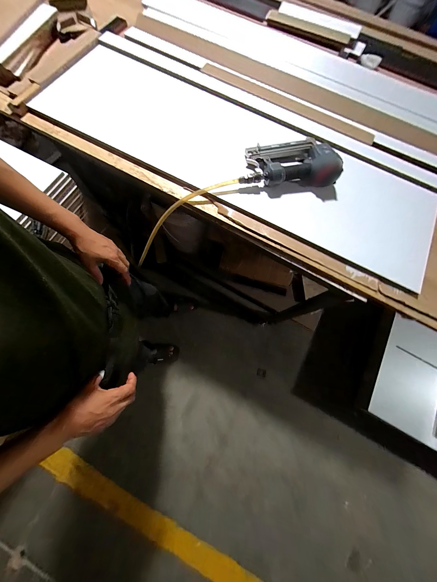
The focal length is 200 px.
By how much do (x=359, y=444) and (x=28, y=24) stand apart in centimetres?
232.3

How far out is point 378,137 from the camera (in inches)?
25.07

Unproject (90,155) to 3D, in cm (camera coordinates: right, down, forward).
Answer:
(-36.8, -39.1, 57.0)

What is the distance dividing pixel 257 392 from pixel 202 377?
1.121 ft

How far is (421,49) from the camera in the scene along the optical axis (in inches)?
34.57

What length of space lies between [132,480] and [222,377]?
714mm

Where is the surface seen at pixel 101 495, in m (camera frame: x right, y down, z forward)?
(-0.590, 1.032, 1.000)

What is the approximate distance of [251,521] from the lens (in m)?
1.091

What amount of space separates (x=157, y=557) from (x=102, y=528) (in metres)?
0.393

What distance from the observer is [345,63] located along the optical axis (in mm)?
695

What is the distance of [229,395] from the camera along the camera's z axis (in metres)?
1.189

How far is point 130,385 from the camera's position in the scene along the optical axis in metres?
0.385

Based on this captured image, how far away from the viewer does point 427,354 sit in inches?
39.18

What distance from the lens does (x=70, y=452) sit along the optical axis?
3.419 feet

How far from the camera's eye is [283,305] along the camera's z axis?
112.2cm

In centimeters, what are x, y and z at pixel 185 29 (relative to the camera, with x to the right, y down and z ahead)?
(-11.4, -90.8, 68.6)

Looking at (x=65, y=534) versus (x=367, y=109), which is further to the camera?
(x=65, y=534)

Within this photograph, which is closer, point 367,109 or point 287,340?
point 367,109

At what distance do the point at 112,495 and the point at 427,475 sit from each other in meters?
1.718

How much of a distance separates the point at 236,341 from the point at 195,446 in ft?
2.069
